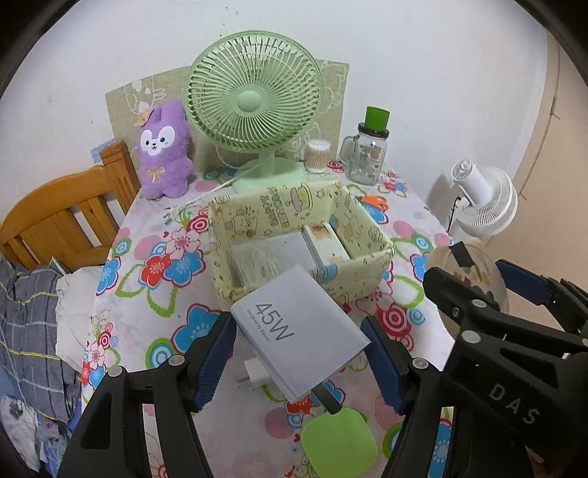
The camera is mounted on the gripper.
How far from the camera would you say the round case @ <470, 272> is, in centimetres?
11.5 centimetres
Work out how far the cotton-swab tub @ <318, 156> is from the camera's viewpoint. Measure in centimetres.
49.7 centimetres
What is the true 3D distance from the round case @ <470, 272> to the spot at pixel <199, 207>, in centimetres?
45.7 centimetres
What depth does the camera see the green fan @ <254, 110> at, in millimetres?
270 millimetres
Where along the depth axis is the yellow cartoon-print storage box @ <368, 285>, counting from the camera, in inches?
10.8 inches
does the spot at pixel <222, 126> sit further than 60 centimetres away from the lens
no
